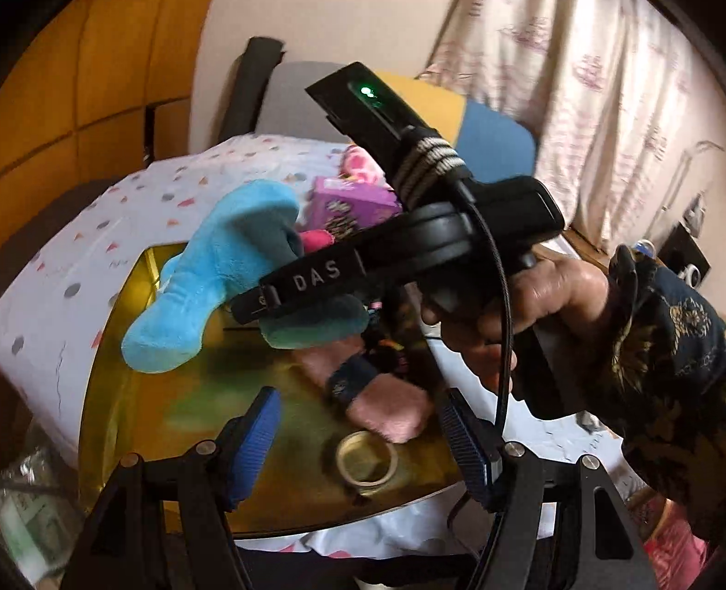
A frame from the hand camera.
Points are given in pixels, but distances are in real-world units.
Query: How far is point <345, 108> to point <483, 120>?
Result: approximately 1090 millimetres
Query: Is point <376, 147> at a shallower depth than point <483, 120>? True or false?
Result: true
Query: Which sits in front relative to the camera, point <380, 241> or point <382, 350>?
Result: point <380, 241>
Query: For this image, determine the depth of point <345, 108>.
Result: approximately 99 millimetres
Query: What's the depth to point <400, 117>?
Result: approximately 95 millimetres
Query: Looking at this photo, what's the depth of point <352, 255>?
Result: approximately 93 millimetres
